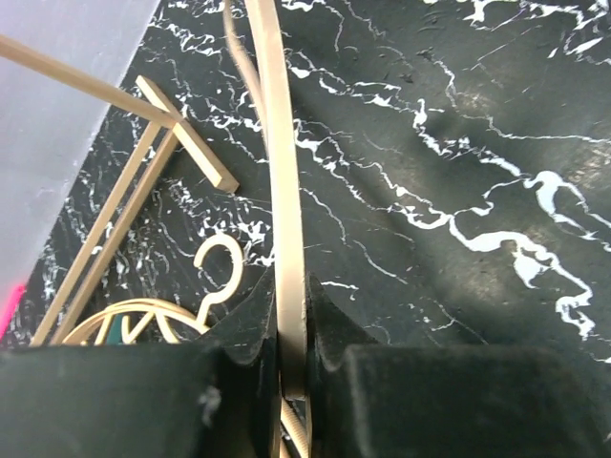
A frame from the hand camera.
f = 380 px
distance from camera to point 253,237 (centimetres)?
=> Roughly 36.1 centimetres
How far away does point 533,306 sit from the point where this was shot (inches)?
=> Roughly 8.4 inches
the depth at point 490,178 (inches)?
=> Roughly 9.5 inches
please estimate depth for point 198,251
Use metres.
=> Roughly 0.378 metres
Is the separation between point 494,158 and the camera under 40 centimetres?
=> Yes
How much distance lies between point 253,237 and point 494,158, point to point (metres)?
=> Roughly 0.215 metres
